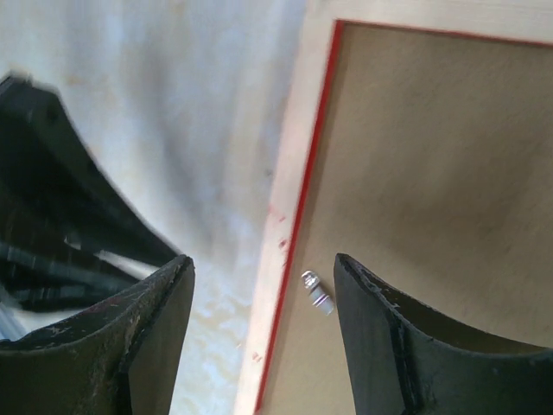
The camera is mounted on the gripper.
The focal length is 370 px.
viewer distance to the spot at pixel 202,271: 25.2 centimetres.
viewer distance to the spot at pixel 476,125: 13.5 centimetres.
the spot at pixel 476,125 to the small metal clip at 319,293 dist: 10.8 centimetres.
camera-to-small metal clip at 319,293 distance: 19.6 centimetres.
